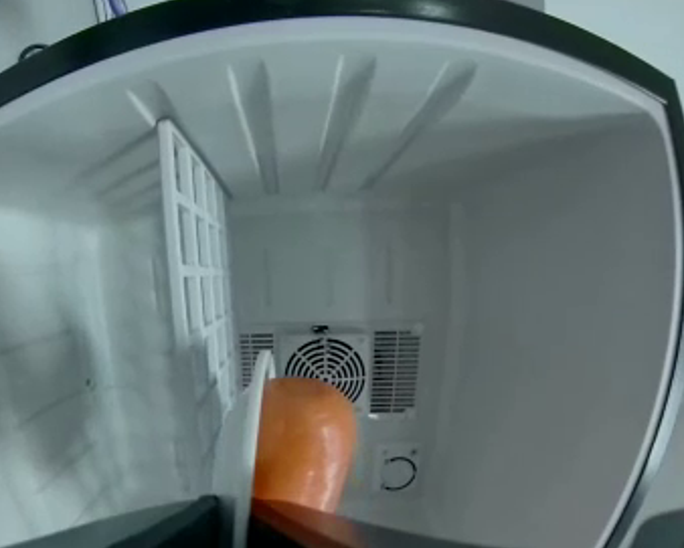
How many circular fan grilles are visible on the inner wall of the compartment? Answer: One.
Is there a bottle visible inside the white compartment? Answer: No, there is not.
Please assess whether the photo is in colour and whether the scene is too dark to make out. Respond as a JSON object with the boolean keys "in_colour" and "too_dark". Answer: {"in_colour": true, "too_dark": false}
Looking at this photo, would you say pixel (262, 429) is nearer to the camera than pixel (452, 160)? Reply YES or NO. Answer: YES.
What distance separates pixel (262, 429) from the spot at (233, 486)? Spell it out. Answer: One inch.
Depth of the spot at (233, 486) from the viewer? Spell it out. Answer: Three inches.
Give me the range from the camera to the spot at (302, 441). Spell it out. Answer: Four inches.
